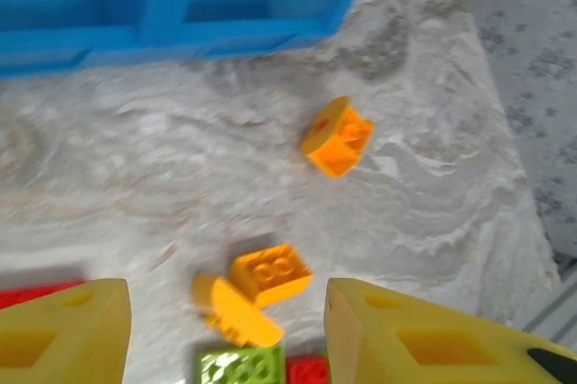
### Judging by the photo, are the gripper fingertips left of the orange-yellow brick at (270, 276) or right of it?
left

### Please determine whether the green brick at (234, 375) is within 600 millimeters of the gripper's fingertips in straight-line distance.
yes

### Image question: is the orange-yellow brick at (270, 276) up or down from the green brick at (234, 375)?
up

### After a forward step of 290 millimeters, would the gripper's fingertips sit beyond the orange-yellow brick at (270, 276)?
yes

